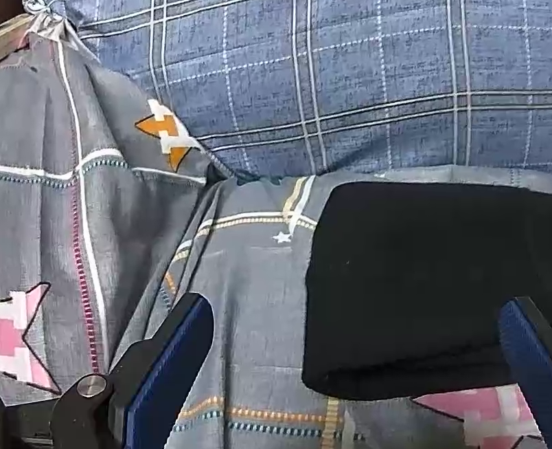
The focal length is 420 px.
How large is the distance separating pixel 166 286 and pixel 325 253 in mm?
137

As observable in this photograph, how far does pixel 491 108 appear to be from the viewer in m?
0.384

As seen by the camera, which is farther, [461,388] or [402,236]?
[402,236]

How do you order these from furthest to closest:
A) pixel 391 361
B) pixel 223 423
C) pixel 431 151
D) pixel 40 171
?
pixel 431 151 > pixel 40 171 > pixel 223 423 > pixel 391 361

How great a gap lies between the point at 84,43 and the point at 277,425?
440mm

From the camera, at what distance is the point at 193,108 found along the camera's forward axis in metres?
0.436

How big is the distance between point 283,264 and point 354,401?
13.2cm

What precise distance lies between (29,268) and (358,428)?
23.6 cm

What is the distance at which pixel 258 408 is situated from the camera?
24.2 centimetres

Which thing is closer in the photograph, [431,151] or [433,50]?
[433,50]

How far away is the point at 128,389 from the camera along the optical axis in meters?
0.078

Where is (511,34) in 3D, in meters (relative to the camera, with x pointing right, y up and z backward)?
(0.234, 0.195, -0.353)

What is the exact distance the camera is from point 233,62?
1.352 feet

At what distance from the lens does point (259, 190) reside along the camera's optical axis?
0.448 m

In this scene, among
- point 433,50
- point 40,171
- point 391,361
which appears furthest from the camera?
point 433,50

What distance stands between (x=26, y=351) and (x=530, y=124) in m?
0.493

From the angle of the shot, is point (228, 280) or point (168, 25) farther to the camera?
point (168, 25)

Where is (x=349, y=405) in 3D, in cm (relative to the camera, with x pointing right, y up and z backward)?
(4.0, -10.8, -23.4)

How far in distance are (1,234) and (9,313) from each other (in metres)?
0.062

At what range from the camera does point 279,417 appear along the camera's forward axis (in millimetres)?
235

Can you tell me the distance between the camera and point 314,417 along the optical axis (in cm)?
23.2

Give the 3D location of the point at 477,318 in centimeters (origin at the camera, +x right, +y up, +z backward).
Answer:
(10.7, -5.3, -20.9)

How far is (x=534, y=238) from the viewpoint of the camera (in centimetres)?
24.5
